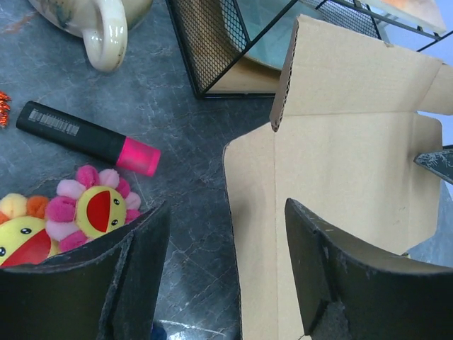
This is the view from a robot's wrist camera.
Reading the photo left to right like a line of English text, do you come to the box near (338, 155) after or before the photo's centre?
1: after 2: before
1
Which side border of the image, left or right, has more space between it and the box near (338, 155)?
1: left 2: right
1
